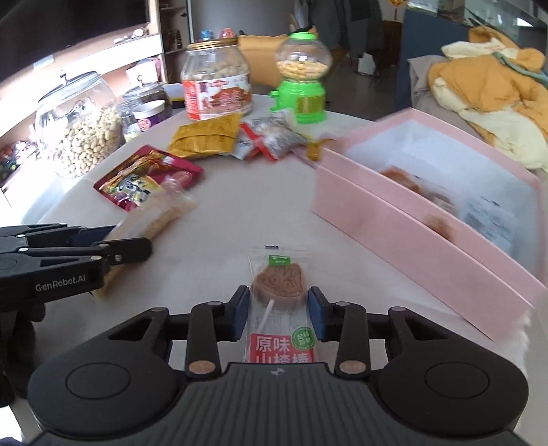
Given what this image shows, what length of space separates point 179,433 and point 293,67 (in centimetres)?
41.0

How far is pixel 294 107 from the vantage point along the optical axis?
1.206 feet

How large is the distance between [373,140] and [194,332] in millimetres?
245

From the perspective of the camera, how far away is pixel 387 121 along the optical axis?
0.241 m

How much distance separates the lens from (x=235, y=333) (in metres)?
0.091

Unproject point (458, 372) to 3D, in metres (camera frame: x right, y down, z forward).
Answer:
(0.046, 0.035, 0.045)

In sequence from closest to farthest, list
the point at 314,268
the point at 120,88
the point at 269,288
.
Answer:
1. the point at 269,288
2. the point at 314,268
3. the point at 120,88

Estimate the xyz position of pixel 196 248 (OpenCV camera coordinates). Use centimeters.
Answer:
(-6.7, 1.3, 20.4)

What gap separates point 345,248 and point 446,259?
8.3 centimetres

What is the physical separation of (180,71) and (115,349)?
283.5 centimetres

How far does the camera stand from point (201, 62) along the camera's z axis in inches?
12.90

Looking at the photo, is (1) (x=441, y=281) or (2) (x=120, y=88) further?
(2) (x=120, y=88)

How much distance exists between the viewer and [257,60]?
52.71 inches

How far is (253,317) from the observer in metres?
0.131

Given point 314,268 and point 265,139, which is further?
point 265,139

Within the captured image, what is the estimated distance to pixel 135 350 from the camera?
0.056 meters

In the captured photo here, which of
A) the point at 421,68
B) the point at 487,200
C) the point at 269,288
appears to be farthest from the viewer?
the point at 421,68

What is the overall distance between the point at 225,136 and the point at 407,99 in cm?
146.7

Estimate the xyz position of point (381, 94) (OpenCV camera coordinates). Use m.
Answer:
(1.105, -1.469, 2.262)

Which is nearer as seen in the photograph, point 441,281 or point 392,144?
point 441,281

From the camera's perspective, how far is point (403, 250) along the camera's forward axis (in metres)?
0.174

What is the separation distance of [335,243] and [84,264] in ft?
0.604

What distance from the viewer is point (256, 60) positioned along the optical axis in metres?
1.346
